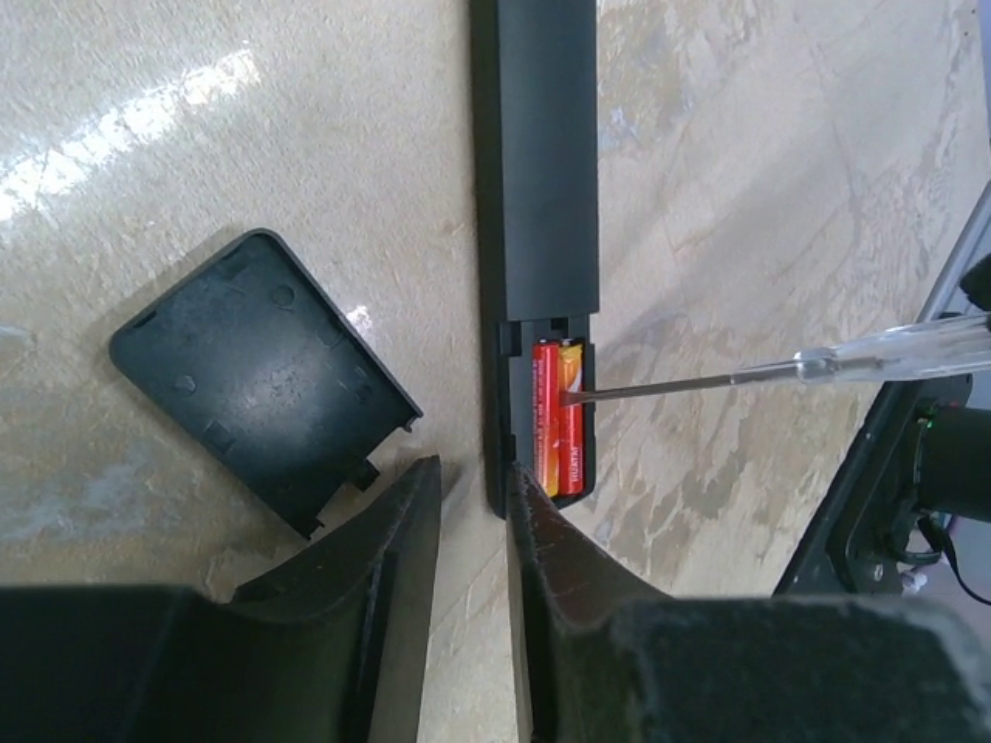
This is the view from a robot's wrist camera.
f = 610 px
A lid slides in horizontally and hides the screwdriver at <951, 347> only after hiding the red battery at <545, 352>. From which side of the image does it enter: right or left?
left

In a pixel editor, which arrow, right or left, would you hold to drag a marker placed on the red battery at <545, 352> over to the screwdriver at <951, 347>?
right

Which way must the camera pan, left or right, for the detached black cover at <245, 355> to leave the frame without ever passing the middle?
right

